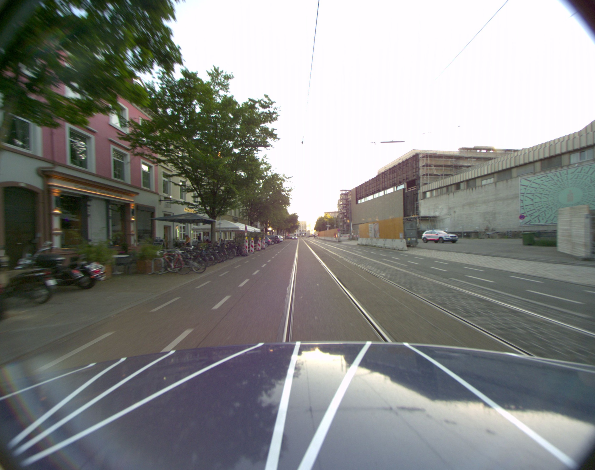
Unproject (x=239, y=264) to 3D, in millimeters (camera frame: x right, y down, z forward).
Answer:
(-3684, 1668, 12950)

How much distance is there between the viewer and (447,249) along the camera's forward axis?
18.0 m

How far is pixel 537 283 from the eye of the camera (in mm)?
6996

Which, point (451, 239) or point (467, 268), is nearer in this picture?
point (467, 268)

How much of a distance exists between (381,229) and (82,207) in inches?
927

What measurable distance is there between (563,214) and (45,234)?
25.4 meters

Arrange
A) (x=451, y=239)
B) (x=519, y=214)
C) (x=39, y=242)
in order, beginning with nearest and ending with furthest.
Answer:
(x=39, y=242), (x=451, y=239), (x=519, y=214)

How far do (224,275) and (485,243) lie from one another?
2635 cm

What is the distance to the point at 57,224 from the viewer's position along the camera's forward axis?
9140 millimetres

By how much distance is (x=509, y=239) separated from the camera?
2585 centimetres

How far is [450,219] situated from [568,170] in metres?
16.3

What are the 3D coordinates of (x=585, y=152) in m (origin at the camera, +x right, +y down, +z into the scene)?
(31.37, -9.26, 22.83)

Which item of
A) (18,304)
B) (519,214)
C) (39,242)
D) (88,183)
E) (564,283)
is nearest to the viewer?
(18,304)

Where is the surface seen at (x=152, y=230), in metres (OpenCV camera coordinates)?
(-10.74, -0.48, 15.38)

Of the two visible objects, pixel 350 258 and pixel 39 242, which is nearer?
pixel 39 242

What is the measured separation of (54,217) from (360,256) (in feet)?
53.4

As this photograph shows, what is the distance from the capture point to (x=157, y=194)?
1593cm

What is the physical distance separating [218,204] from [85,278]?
9495 millimetres

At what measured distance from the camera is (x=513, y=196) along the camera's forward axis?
29.3 meters

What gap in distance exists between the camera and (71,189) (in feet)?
31.8

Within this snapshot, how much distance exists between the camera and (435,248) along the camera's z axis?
19160 millimetres

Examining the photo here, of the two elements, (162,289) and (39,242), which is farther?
(39,242)

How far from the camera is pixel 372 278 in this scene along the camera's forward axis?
308 inches
